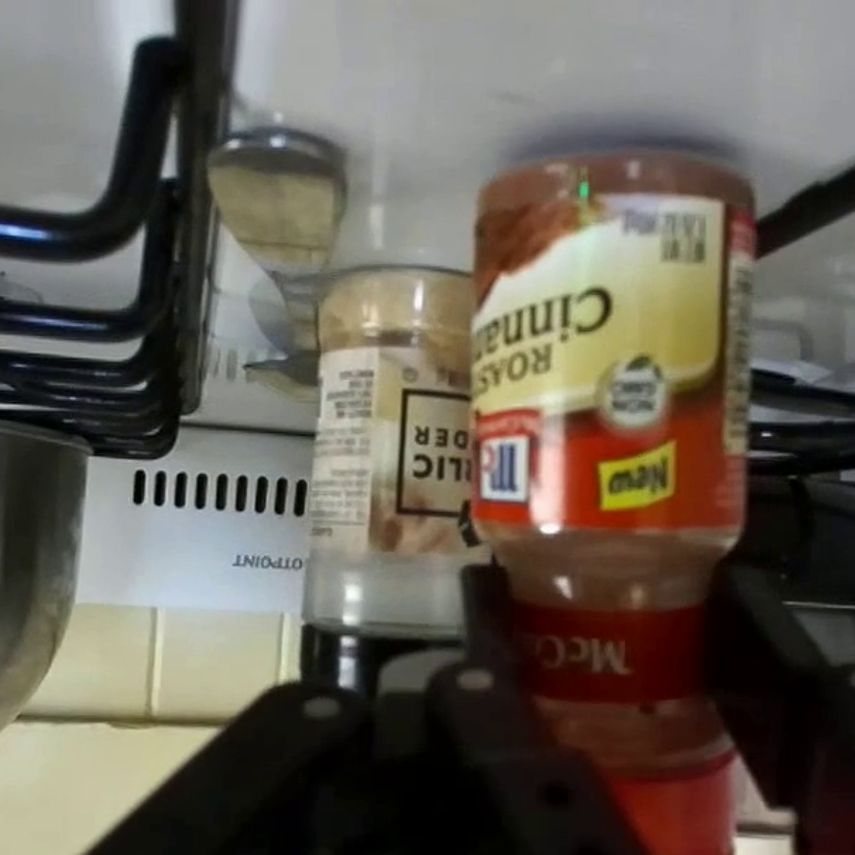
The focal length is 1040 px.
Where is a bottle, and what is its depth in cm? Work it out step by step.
Pixel: (614, 234)
Edge pixels: (475, 499), (742, 508)
Size in the image = sqrt((742 - 475)^2 + (508 - 499)^2) = 267 px
Real size: about 4.0 cm
Depth = focal length * real size / size in the image = 1040 * 4.0 / 267 = 15.6 cm
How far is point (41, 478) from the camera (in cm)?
34.4
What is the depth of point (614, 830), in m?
0.091
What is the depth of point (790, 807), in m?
0.133
